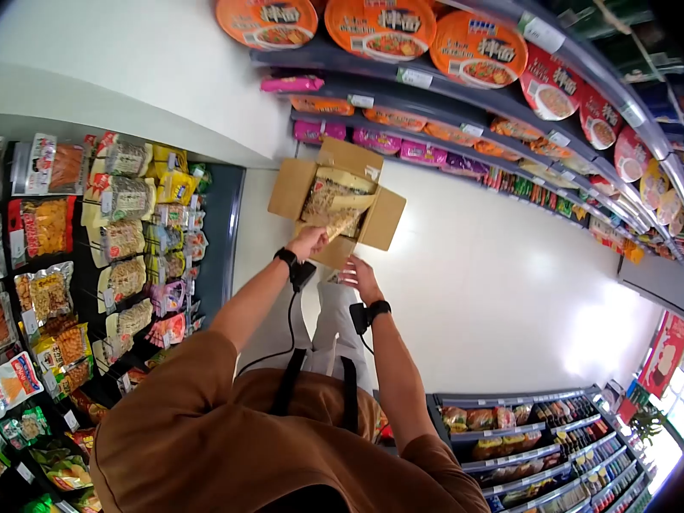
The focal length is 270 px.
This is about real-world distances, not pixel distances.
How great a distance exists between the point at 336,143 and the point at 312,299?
654 mm

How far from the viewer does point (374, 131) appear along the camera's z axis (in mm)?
965

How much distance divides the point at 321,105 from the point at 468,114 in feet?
1.428

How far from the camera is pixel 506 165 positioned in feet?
2.909

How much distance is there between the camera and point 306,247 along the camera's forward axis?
0.616 m

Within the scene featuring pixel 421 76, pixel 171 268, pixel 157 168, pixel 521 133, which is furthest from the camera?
pixel 171 268

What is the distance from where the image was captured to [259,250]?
148.9cm

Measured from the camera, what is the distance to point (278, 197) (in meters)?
0.926

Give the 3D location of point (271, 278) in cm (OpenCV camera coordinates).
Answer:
(-13.6, 4.2, 49.7)

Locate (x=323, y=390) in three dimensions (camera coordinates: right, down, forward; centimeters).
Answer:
(-3.7, 29.0, 52.1)

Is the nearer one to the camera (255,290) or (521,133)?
(255,290)

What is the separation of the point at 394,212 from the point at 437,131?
332 mm

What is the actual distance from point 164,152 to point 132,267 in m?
0.495

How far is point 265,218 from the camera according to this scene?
145.9cm

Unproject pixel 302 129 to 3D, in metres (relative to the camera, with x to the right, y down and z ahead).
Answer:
(-0.152, -0.511, 0.970)

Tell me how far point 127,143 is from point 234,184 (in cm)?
60.8

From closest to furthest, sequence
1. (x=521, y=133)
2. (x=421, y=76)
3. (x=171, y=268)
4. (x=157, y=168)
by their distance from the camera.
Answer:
1. (x=421, y=76)
2. (x=521, y=133)
3. (x=157, y=168)
4. (x=171, y=268)

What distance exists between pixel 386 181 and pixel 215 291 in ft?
3.824

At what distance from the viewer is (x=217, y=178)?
3.760 ft

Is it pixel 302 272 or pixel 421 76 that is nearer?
pixel 421 76

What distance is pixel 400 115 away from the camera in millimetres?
716

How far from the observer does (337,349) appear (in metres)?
0.674

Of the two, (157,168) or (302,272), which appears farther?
(157,168)
